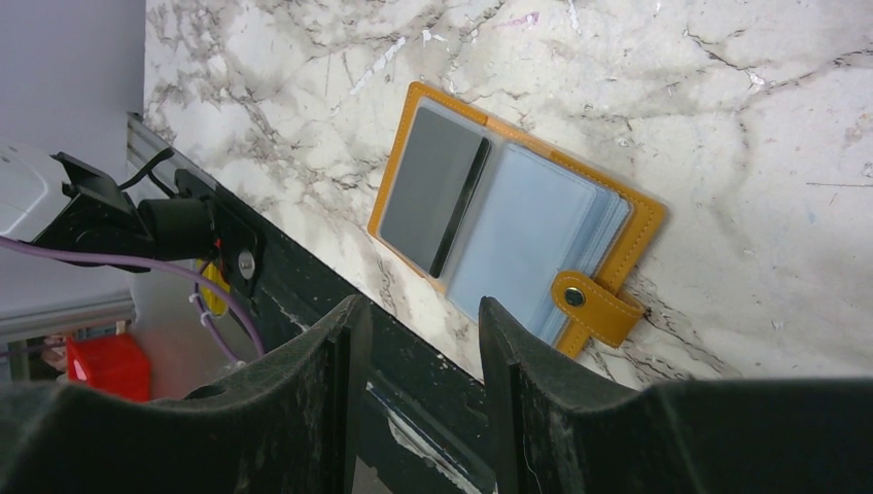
[request] Next: overall length of the dark grey credit card @ column 447, row 151. Roughly is fine.
[reply] Around 8cm
[request] How wide is the card holder @ column 508, row 221 where the fingers would close on it? Roughly is fine.
[reply] Around 10cm
[request] What depth does the camera see the dark grey credit card @ column 447, row 151 at? Roughly is fine.
[reply] Around 24cm
[request] What distance separates the card holder @ column 508, row 221 from the camera? Roughly is fine.
[reply] Around 22cm
